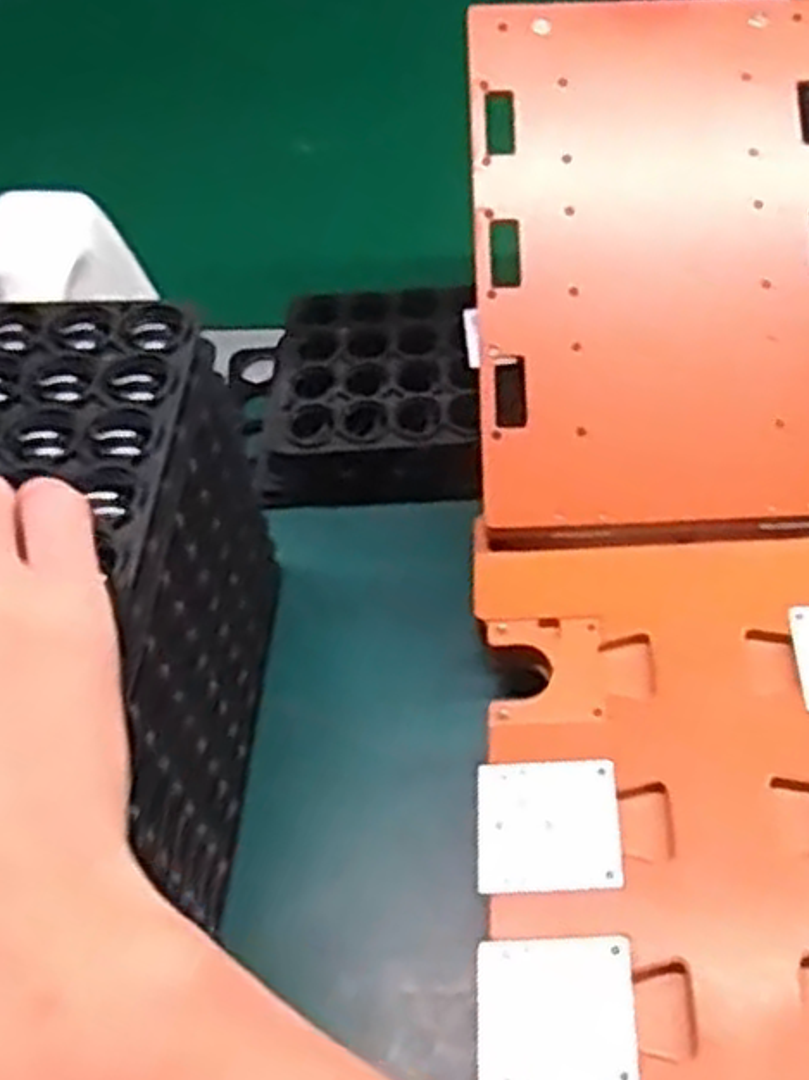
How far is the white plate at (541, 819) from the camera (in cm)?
39.7
